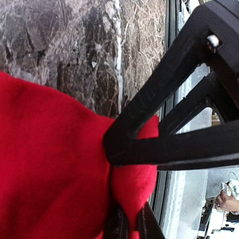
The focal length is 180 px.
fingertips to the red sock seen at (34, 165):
5.9 cm
